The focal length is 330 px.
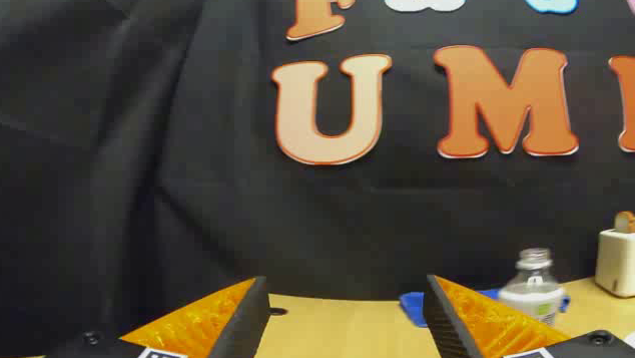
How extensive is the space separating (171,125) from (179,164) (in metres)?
0.14

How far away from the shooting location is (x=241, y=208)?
2.751 feet

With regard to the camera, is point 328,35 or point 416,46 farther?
point 328,35

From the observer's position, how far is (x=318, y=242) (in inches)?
30.63

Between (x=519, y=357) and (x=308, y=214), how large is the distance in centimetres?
72.6

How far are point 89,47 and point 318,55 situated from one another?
0.61 m

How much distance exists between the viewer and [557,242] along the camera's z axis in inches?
24.29

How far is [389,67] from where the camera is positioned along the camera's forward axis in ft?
2.45

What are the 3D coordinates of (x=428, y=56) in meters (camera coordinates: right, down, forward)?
(0.278, -0.348, 0.718)

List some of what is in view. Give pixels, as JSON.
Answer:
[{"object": "clear water bottle", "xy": [535, 286]}]

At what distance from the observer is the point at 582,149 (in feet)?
1.95

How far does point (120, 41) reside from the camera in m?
0.62

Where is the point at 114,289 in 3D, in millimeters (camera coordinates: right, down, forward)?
(-502, 321, 630)

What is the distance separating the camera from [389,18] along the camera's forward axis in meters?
0.77

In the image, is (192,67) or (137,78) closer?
(137,78)

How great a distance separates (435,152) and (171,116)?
75.4cm

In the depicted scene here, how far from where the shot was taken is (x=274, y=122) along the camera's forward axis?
32.74 inches

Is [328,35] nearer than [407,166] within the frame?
No
